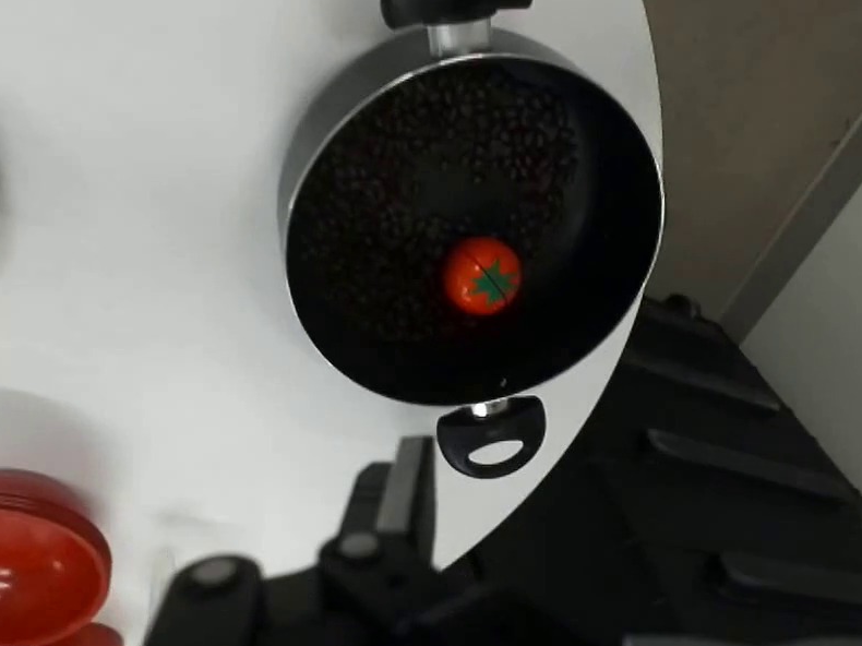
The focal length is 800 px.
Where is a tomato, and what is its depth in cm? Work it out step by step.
Location: (482, 268)
Edge pixels: (443, 276), (521, 276)
Size in pixels = 521 − 443 = 78 px
True size ≈ 5.8 cm
Depth = focal length × true size ÷ size in pixels = 800 × 5.8 ÷ 78 = 59.5 cm
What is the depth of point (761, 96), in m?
1.463
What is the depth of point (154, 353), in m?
0.593
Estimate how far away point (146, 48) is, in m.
0.478
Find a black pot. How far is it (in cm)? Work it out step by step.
Location: (463, 92)
Edge pixels: (312, 106), (626, 311)
Size in pixels = √((626 − 312)² + (311 − 106)²) = 375 px
True size ≈ 27.4 cm
Depth = focal length × true size ÷ size in pixels = 800 × 27.4 ÷ 375 = 58.5 cm
